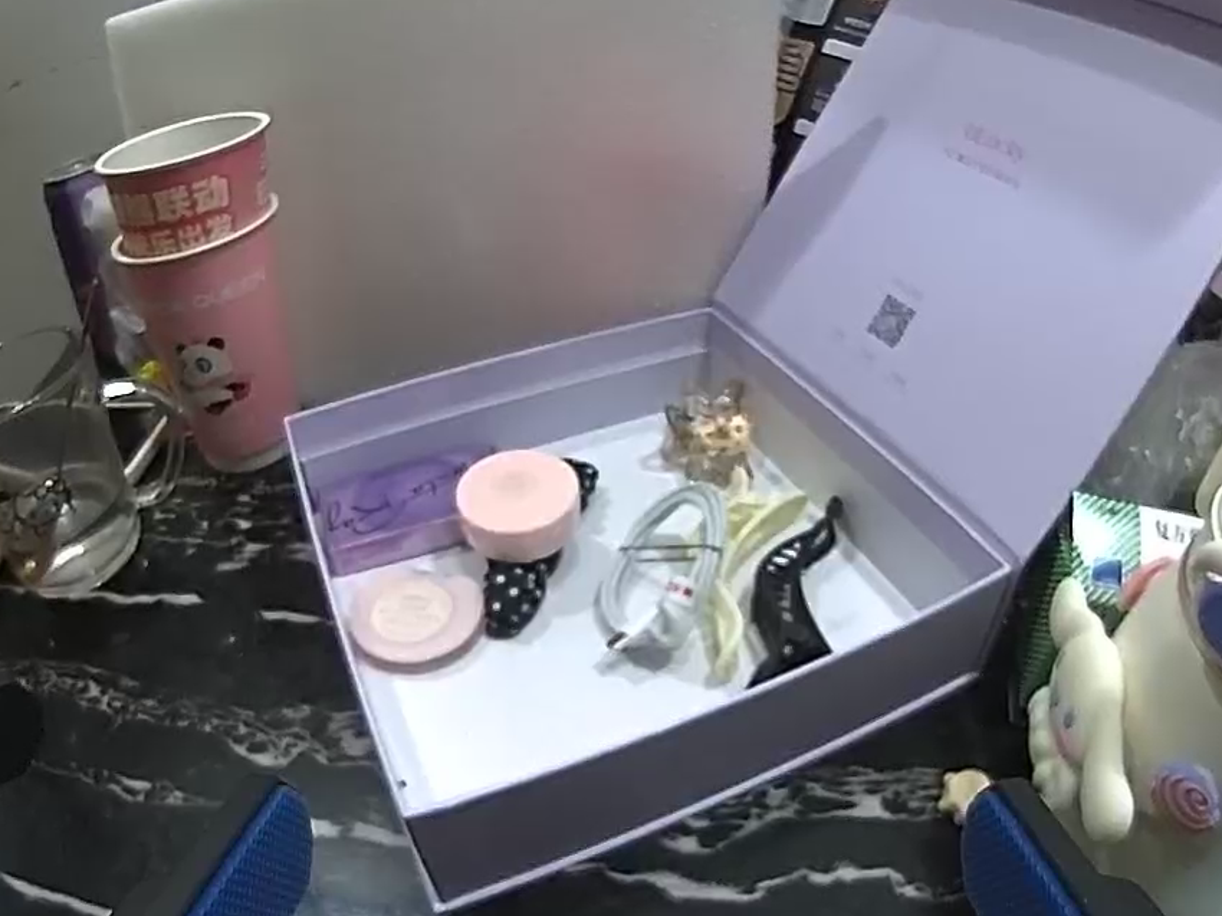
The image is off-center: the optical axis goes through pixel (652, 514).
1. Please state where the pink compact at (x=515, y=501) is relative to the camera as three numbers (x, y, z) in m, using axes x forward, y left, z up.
0.353, 0.050, 0.012
